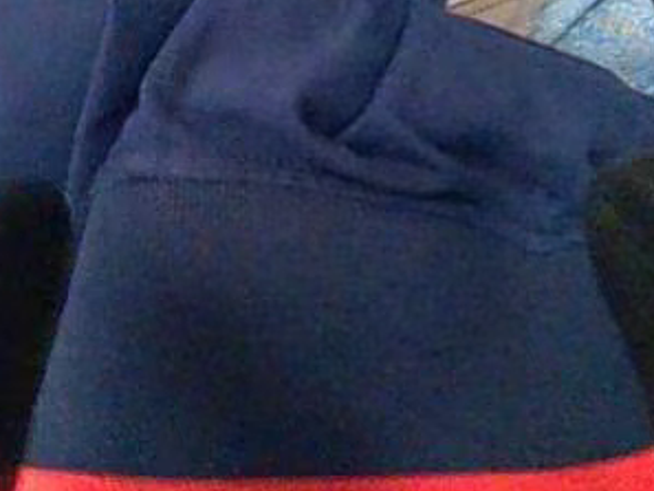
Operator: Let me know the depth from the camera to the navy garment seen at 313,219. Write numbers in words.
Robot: Sixteen centimetres
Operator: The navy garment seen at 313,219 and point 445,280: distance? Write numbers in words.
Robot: Three centimetres
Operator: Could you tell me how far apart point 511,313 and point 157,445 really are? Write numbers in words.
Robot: Seven centimetres
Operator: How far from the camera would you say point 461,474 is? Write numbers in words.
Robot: Fourteen centimetres
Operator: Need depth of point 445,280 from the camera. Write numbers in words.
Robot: Sixteen centimetres
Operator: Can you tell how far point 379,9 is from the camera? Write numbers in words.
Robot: Sixteen centimetres
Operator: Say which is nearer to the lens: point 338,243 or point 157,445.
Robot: Point 157,445
